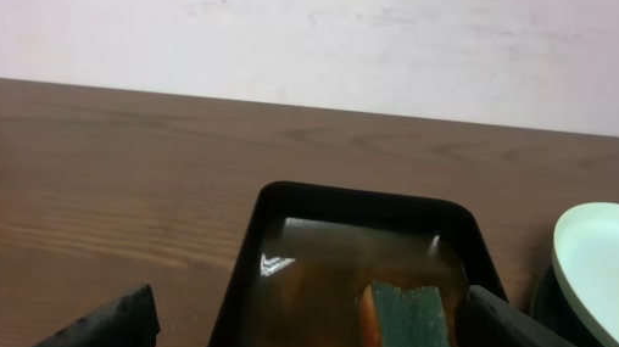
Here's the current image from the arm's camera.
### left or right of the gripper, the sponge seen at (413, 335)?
right

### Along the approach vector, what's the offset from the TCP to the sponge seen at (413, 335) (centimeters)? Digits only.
10.2

